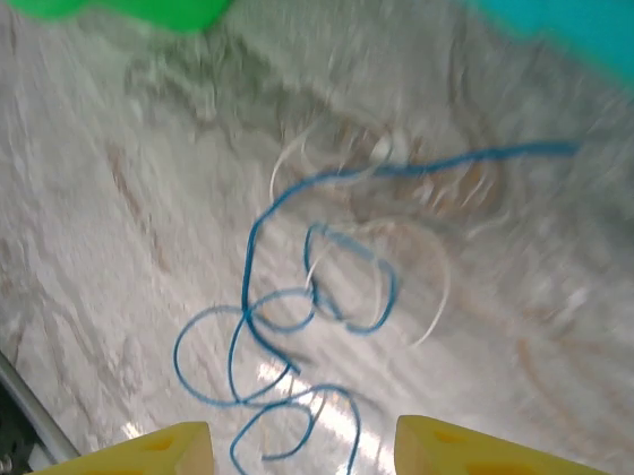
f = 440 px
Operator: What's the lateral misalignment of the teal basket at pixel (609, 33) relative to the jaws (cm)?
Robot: Right 12.1 centimeters.
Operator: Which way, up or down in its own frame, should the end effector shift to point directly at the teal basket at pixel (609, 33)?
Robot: Up.
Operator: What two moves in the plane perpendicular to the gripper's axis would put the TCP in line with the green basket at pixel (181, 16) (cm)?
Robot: Left 7.0 centimeters / up 9.9 centimeters.
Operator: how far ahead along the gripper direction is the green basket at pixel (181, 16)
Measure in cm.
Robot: About 23.3 centimeters.
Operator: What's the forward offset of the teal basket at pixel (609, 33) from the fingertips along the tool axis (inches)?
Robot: About 4.9 inches.
